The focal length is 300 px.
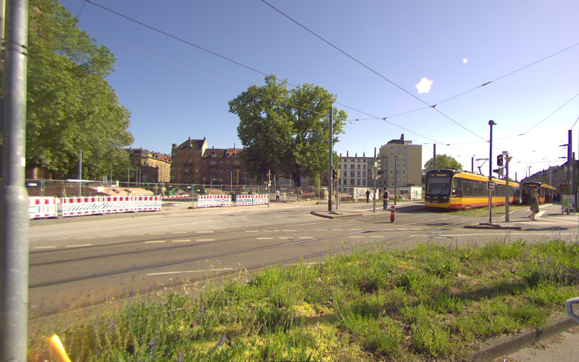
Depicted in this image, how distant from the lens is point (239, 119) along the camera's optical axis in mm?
54127

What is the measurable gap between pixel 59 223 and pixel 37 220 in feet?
5.40

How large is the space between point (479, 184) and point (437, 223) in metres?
2.53

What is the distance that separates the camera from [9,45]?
5.85 feet

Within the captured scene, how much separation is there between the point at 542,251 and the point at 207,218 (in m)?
12.7

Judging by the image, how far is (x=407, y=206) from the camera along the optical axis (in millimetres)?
24553

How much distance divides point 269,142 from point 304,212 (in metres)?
32.0

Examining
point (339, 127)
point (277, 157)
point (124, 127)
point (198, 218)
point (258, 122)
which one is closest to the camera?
point (198, 218)

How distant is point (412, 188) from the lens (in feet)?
182

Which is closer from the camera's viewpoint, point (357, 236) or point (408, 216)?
point (357, 236)

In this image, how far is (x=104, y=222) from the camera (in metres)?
12.8

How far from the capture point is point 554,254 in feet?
17.2

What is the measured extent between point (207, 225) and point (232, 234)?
102 inches

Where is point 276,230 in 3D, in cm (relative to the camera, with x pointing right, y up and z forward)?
(-52, -162, 1052)

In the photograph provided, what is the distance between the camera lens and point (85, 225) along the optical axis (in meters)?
11.8

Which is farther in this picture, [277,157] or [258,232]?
[277,157]

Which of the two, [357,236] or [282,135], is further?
[282,135]

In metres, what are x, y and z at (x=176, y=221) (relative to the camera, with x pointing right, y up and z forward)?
(-5.10, -1.63, 13.16)

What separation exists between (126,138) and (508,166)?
135 feet

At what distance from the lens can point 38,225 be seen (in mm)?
11819

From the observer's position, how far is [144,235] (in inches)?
348

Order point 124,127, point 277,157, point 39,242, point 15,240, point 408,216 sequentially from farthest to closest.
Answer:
1. point 277,157
2. point 124,127
3. point 408,216
4. point 15,240
5. point 39,242

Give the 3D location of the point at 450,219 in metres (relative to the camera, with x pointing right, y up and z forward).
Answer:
(8.39, -1.84, 15.67)
